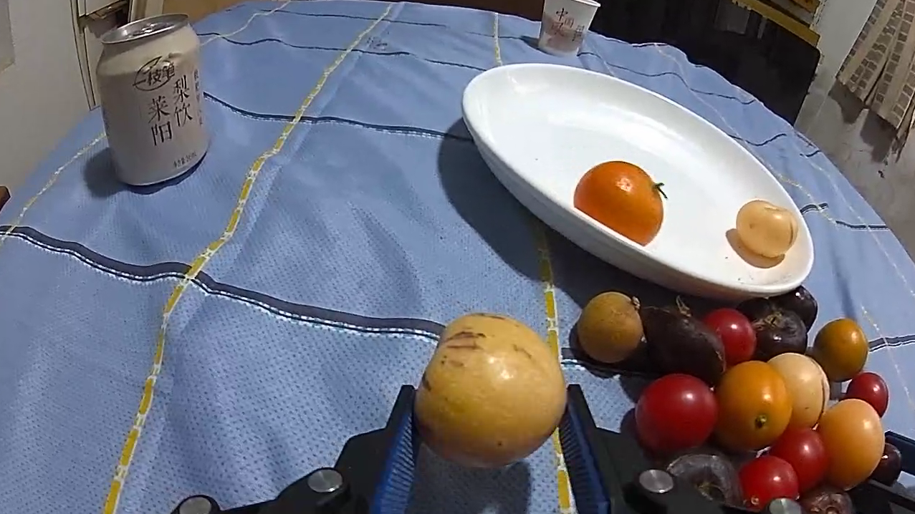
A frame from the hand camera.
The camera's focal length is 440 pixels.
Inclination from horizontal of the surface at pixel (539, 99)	30 degrees
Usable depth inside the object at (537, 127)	31 mm
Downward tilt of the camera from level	42 degrees
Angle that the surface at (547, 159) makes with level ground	1 degree
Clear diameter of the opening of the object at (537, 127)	248 mm
